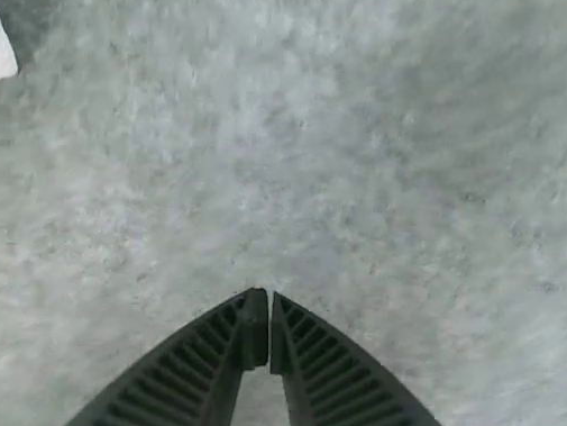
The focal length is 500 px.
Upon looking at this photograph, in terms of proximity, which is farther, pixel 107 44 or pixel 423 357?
pixel 423 357

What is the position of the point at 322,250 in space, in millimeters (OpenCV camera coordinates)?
(18, 17, 234)

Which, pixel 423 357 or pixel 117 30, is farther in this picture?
pixel 423 357

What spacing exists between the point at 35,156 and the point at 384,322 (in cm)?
17.4

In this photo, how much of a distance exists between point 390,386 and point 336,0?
0.171 metres

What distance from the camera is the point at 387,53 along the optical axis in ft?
0.722

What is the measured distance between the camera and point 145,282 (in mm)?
233

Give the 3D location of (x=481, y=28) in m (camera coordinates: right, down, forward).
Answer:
(0.086, -0.080, 0.220)

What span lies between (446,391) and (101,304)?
17.2 centimetres

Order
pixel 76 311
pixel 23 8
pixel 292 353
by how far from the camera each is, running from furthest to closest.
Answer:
pixel 76 311 > pixel 23 8 > pixel 292 353

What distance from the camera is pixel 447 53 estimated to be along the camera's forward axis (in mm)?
221

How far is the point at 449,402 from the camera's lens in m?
0.251

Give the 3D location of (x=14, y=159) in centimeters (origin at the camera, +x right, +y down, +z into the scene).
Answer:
(-11.4, -2.3, 22.1)

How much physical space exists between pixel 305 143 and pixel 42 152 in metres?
0.113

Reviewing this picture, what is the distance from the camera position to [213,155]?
0.225 meters

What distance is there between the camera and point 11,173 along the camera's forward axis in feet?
0.728

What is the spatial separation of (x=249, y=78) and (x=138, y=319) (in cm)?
12.0

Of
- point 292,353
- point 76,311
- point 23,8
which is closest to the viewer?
point 292,353

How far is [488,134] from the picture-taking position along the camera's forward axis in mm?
229

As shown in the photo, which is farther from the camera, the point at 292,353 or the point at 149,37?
the point at 149,37

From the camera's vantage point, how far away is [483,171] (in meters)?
0.232

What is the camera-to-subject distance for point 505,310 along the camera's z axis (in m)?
0.244
